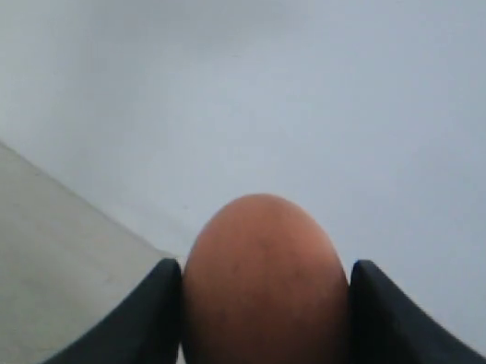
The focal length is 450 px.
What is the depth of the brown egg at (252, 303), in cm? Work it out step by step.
Real span ≈ 3.8 cm
Edge pixels: (183, 303), (348, 303)
Span in pixels = 348 - 183 = 165 px
Distance from the camera = focal length * real span / span in pixels = 450 * 3.8 / 165 = 10.4 cm
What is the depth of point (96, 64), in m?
0.40
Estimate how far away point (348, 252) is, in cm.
41.1
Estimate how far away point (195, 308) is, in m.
0.10
